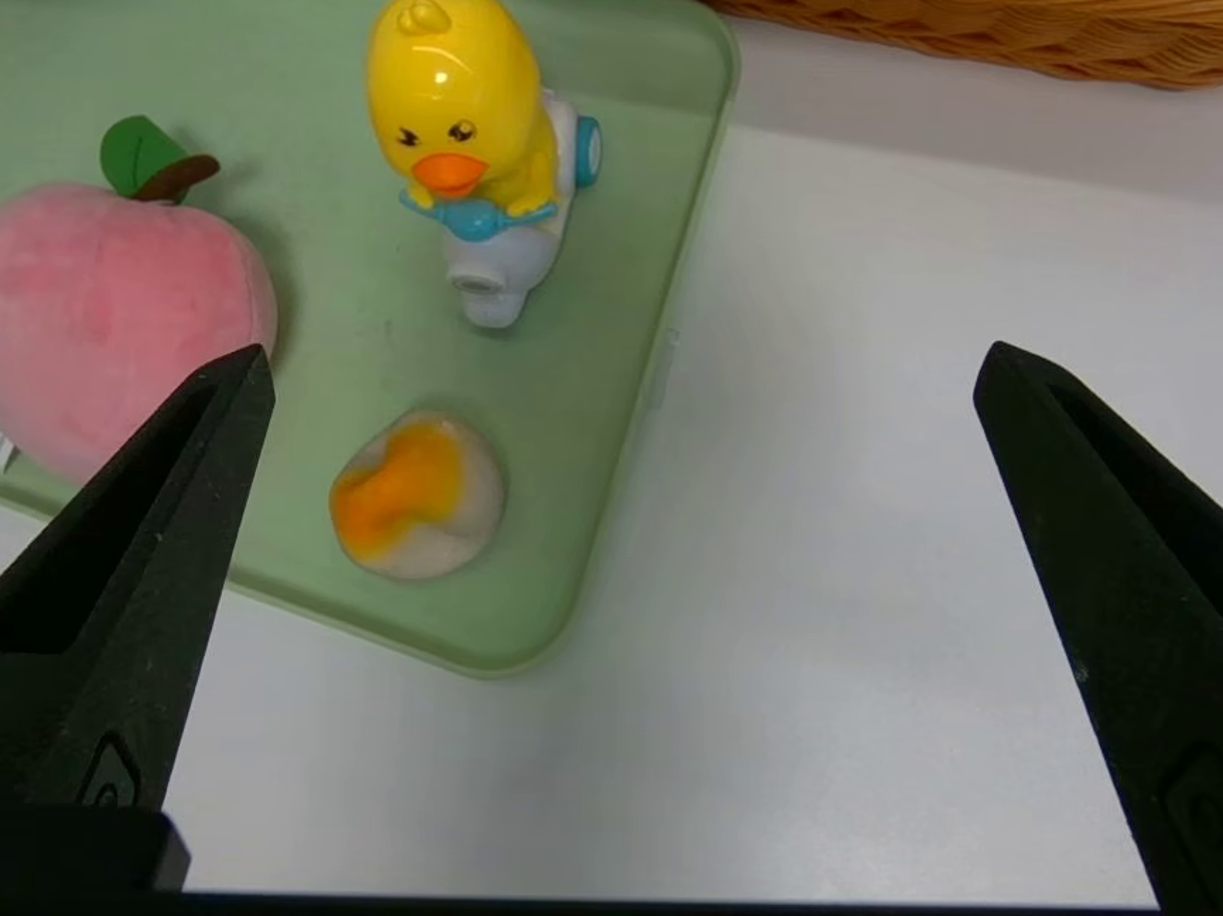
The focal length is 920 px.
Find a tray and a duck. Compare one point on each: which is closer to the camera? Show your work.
Tray: at (116, 20), depth ≈ 43.8 cm
Duck: at (461, 126), depth ≈ 26.1 cm
Depths: 26.1 < 43.8
Answer: duck
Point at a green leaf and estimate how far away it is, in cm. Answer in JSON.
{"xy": [142, 150], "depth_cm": 35.4}
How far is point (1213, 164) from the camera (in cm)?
31.8
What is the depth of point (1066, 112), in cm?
33.4
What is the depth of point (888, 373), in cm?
32.5
